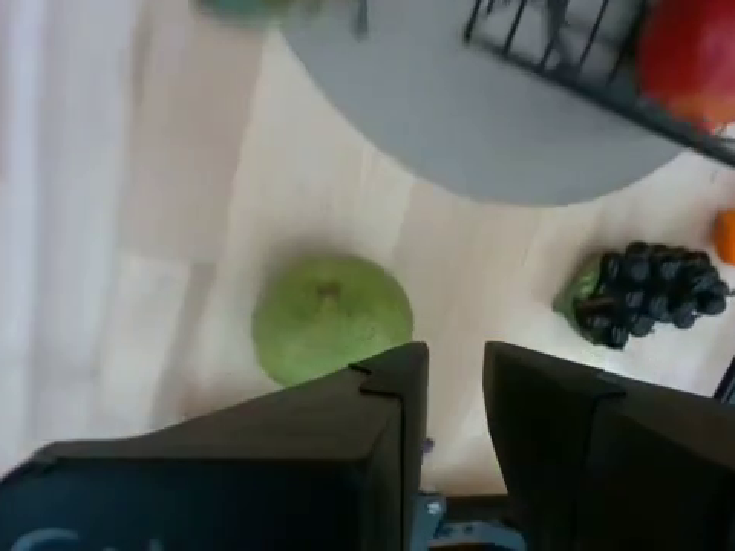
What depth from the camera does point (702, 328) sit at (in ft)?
1.323

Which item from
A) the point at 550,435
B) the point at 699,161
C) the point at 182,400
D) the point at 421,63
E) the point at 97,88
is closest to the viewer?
the point at 550,435

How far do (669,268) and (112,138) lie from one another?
317 mm

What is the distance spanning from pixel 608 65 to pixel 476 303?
0.164 m

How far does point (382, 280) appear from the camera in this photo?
257 millimetres

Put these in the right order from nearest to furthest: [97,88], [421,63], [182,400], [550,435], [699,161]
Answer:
[550,435]
[97,88]
[421,63]
[182,400]
[699,161]

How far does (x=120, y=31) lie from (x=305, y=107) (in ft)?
0.263

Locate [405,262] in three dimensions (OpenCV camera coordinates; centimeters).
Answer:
(2.3, -0.8, 29.3)

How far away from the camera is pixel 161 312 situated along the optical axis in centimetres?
26.3

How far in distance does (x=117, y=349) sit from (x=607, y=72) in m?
0.313

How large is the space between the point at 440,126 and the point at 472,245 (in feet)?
0.252

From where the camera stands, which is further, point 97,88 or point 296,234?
point 296,234

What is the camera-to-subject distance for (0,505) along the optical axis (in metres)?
0.039

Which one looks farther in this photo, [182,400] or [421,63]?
[182,400]

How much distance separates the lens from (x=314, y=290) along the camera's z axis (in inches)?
9.55

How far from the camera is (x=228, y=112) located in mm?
235

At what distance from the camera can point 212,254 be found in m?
0.259

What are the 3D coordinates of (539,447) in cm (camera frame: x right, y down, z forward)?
(2.7, 2.7, 7.5)

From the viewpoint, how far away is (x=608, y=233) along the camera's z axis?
33.2 cm

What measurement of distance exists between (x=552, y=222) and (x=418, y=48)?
0.459ft

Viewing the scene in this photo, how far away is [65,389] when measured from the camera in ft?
0.862

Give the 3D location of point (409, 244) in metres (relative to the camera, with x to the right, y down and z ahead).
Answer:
(0.025, -0.018, 0.289)

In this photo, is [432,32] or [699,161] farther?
[699,161]
